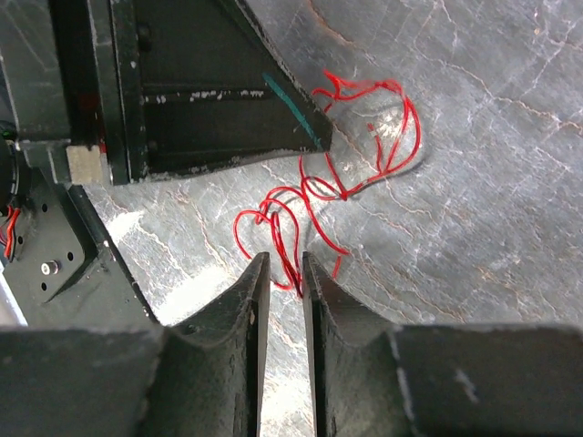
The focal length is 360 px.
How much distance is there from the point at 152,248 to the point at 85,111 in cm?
13.7

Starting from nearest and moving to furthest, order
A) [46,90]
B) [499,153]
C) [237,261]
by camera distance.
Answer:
[46,90], [499,153], [237,261]

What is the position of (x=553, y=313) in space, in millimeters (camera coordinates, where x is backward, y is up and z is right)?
(-131, -35, 98)

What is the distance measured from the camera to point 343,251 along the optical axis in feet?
0.538

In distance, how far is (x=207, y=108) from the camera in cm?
11.4

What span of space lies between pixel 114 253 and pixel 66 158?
0.161 metres

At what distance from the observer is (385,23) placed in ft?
0.481

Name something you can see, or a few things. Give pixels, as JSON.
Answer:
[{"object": "red cable", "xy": [305, 198]}]

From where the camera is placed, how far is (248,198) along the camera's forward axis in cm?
18.3

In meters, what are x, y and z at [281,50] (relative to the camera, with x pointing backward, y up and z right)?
(-0.167, 0.080, -0.004)

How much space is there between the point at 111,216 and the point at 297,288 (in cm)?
13.5

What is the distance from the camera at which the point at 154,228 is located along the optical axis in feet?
0.699

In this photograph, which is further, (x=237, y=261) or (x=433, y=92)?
(x=237, y=261)

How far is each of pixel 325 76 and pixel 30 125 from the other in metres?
0.118

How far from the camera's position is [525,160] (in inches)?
5.14

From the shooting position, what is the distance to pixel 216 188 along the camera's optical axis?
0.191 meters

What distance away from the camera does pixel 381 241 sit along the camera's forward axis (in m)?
0.156

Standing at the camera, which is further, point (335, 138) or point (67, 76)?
point (335, 138)
